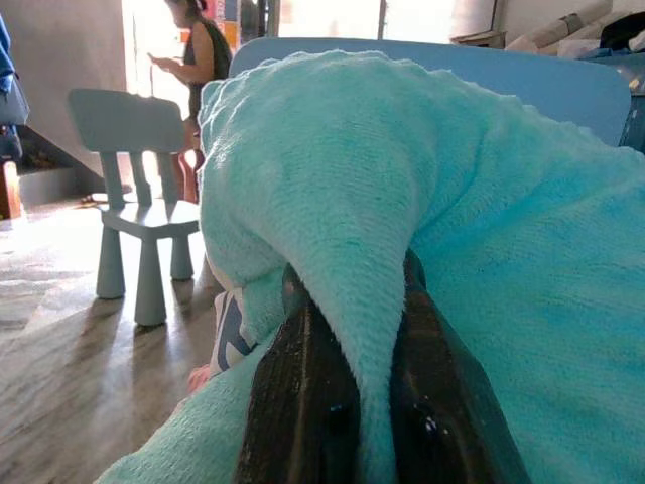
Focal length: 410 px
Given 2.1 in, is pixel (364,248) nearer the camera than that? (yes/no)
no

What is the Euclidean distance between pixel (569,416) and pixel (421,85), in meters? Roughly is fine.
About 0.10 m apart.

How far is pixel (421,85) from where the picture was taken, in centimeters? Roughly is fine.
12 cm from the camera.

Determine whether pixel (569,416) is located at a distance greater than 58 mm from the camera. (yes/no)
yes

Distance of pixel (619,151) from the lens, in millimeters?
Roughly 145 mm from the viewpoint.

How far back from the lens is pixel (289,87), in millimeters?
About 112 mm from the camera.

